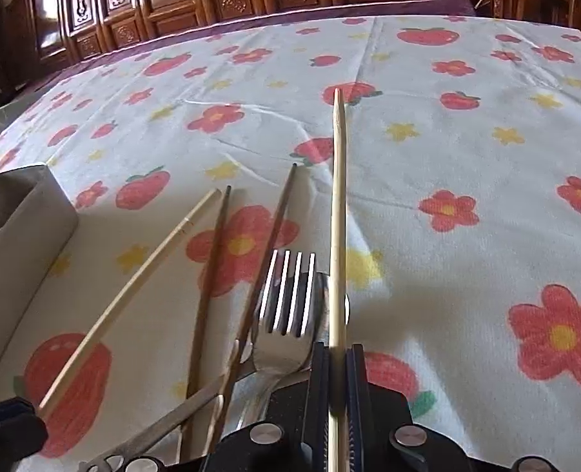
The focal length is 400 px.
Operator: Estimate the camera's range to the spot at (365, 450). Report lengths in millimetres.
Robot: It's about 74 mm away.
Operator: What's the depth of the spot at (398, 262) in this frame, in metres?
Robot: Maybe 0.200 m.
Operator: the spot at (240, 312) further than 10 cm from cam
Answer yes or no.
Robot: yes
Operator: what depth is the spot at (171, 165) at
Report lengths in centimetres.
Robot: It's roughly 32.1 cm from the lens.
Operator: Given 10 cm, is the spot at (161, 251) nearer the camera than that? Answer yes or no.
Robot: no
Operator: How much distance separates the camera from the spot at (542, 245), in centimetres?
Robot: It's 18.4 cm away.
